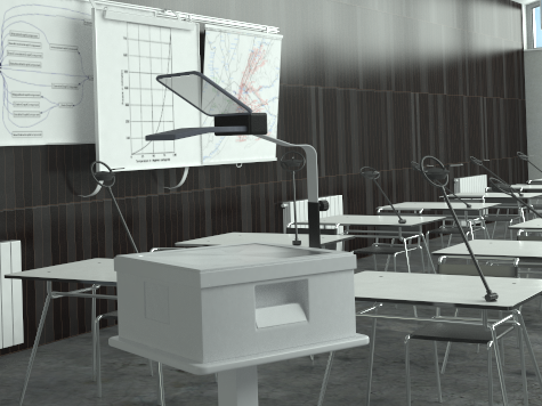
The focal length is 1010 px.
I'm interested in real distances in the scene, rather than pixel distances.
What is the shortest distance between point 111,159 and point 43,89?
649 millimetres

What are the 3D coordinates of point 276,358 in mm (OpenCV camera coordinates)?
(16, 440, 2916)

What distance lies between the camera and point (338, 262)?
3058 mm

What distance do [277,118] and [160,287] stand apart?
6.13 metres

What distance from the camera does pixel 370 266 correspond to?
9904 mm

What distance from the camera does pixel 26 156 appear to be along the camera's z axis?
20.8 ft

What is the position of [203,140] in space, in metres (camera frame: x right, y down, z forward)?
(-0.52, -0.49, 7.87)

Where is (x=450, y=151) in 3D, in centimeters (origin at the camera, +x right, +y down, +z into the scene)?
(226, -66, 1277)

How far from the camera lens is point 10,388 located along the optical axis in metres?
5.42

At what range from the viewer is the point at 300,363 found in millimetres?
5819

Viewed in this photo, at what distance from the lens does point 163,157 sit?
7187mm

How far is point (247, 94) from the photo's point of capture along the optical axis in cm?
835

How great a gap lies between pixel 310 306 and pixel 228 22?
5630 mm

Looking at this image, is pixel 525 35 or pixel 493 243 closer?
pixel 493 243

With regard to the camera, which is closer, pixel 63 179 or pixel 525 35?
pixel 63 179

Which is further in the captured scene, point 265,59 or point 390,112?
point 390,112

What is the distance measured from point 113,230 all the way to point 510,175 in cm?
913

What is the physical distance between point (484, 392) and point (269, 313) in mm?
2441

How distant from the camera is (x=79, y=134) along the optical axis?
6.69 metres

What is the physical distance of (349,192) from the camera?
10.3m

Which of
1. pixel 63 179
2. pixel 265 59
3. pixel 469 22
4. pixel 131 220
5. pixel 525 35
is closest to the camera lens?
pixel 63 179

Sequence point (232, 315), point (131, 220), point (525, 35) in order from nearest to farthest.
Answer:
point (232, 315), point (131, 220), point (525, 35)

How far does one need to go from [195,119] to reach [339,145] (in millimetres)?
2849
